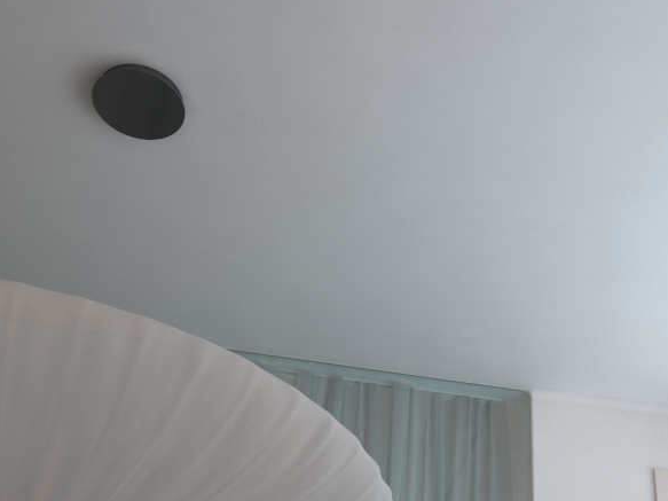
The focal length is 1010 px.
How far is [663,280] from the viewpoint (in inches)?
123

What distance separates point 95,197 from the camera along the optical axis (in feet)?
10.1

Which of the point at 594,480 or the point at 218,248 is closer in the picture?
the point at 218,248

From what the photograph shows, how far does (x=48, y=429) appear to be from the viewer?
1.51 meters

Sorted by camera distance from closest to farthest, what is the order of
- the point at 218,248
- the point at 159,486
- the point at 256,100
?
the point at 159,486
the point at 256,100
the point at 218,248

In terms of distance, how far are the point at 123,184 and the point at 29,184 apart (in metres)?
0.28

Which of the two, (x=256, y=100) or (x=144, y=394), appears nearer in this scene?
(x=144, y=394)

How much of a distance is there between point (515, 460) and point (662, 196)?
1140 mm

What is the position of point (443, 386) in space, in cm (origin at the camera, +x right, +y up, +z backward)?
(40, -50, -367)

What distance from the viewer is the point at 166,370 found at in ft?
4.93

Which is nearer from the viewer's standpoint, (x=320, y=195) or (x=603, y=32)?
(x=603, y=32)

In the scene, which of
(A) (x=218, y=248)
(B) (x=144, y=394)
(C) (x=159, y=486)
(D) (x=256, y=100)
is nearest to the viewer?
(B) (x=144, y=394)

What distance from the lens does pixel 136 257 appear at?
329cm

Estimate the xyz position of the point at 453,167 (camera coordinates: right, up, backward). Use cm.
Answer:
(33, 22, -285)

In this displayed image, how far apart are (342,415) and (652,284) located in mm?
1149

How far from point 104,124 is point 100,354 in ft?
4.90

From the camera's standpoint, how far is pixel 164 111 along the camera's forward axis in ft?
9.01

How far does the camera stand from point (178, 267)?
331cm

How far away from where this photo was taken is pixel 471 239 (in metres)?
3.07

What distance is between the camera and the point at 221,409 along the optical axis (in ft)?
5.07

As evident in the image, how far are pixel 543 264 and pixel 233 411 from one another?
178cm

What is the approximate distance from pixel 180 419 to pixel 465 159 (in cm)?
150

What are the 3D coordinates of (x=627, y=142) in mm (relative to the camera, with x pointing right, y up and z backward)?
(775, 282, -2709)
